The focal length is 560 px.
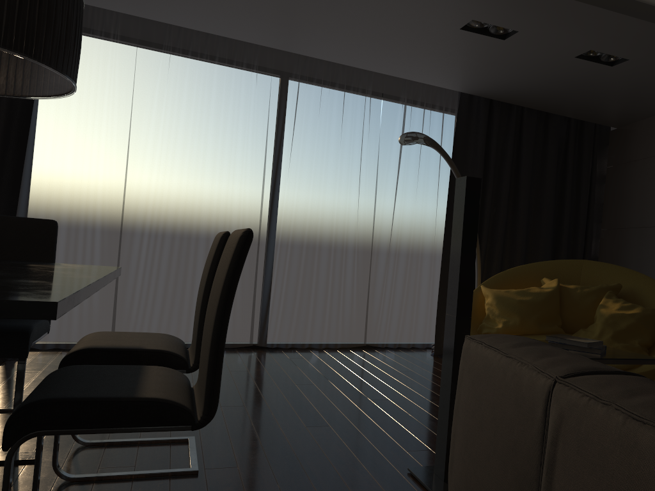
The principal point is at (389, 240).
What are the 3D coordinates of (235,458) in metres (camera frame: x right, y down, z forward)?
(-0.66, 0.93, 2.41)

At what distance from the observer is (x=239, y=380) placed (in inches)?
149

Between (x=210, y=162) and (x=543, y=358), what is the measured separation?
385 centimetres

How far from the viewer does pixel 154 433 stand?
2.63 metres

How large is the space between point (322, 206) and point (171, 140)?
1.42 metres

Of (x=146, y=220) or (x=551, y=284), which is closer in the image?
(x=551, y=284)

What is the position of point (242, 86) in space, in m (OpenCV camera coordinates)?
(-1.27, -1.33, 4.87)

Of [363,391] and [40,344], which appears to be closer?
[363,391]

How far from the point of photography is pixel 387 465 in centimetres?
247

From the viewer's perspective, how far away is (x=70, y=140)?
4.29m

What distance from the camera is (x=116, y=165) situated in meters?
4.45

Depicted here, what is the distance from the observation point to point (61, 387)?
1.53m

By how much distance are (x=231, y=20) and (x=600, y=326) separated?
3299 millimetres

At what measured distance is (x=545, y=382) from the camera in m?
1.39

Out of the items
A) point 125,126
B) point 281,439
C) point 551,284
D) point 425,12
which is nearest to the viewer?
point 281,439

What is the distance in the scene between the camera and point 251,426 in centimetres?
284

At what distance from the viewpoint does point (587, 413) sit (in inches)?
46.8

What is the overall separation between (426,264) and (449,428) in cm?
345

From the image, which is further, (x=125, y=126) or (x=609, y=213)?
(x=609, y=213)

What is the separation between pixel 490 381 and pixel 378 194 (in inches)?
153

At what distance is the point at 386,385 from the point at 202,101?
9.12 ft

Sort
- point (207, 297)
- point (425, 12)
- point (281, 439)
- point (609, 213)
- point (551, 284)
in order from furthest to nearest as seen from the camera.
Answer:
point (609, 213)
point (551, 284)
point (425, 12)
point (281, 439)
point (207, 297)

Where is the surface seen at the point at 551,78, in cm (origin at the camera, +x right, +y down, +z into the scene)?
(135, -135, 470)
